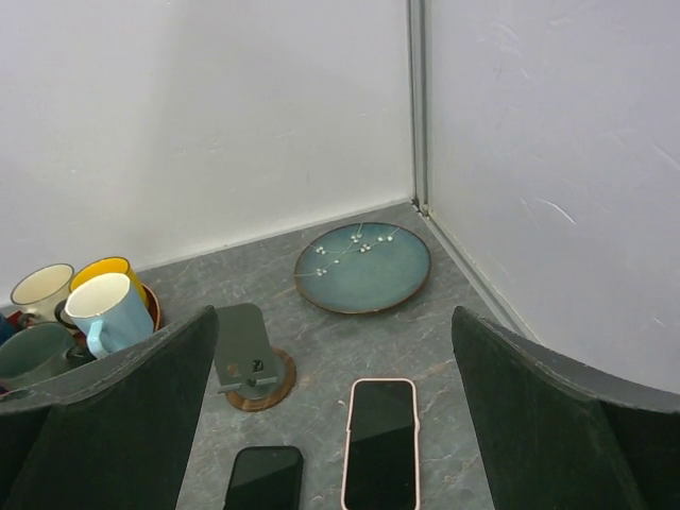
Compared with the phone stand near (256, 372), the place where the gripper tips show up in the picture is higher.
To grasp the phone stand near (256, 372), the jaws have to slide left.
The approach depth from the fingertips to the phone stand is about 0.130 metres.
